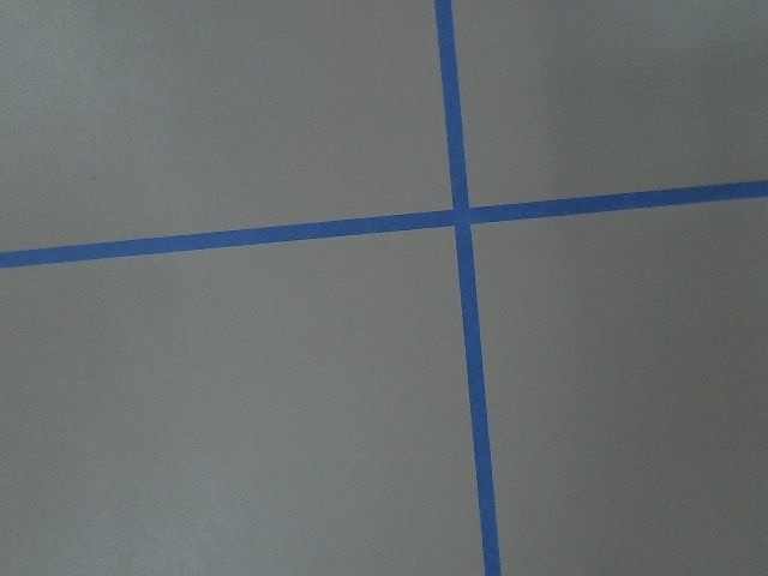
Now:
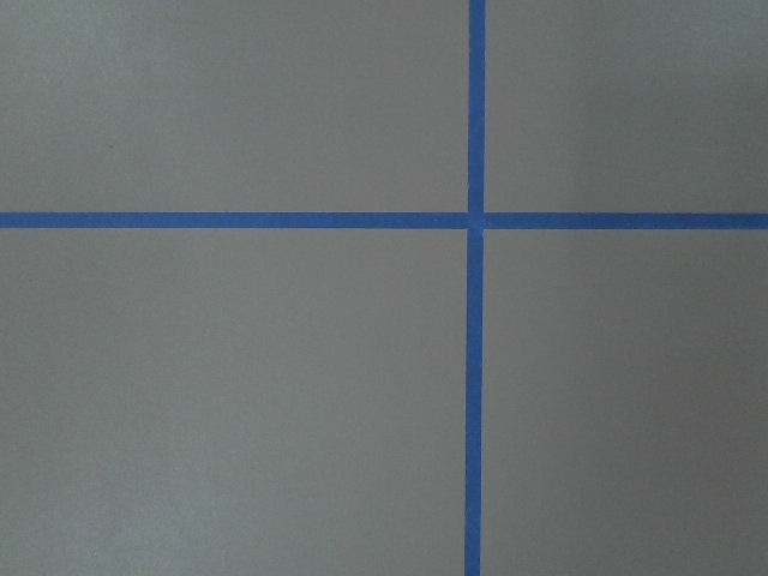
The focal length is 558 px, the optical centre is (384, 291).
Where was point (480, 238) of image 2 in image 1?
[468, 233]
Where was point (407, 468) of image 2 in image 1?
[417, 469]
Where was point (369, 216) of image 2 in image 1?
[355, 222]
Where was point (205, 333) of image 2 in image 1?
[204, 353]
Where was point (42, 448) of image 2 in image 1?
[54, 483]
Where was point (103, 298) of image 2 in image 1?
[100, 328]
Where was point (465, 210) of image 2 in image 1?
[450, 207]
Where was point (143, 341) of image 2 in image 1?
[143, 368]
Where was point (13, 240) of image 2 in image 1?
[6, 280]
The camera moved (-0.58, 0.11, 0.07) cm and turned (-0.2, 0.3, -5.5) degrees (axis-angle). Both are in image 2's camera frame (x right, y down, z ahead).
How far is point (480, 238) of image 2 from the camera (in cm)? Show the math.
Match in image 1: (468, 233)
Lens distortion: small
Without the rotation = (468, 233) rotated by (0.2, -0.3, 5.5) degrees = (470, 239)
Parallax in x = 470 − 480 = -10 px
Pixels from centre = 470 − 384 = 86 px
Depth = (focal length × move right − pixels from centre × move ahead) / parallax = (558 × (-0.58) − 86 × 0.07) / (-10) = (-323.64 − 6.02) / (-10) = -329.66 / (-10) = 33.0 cm
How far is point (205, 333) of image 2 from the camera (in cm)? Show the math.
Match in image 1: (204, 353)
Lens distortion: small
Without the rotation = (204, 353) rotated by (0.2, -0.3, 5.5) degrees = (196, 333)
Parallax in x = 196 − 205 = -9 px, too small to triangulate
Depth ≈ 34.7 cm
